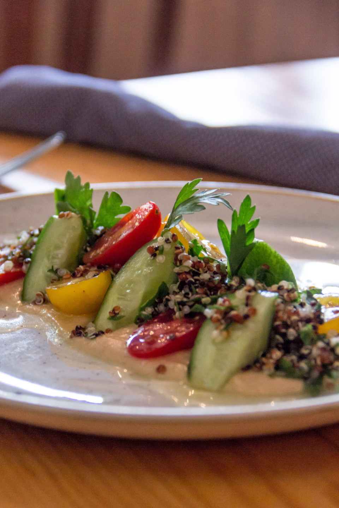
Based on the photo, the length of the red cherry tomato half at <126, 236> is estimated at 3.6 cm.
The true length of the cucumber slice at <232, 347>, not its pixel size, is 4.1 cm.
Between the yellow cherry tomato half at <191, 235> and the cucumber slice at <232, 347>, the nearer to the camera turns out to be the cucumber slice.
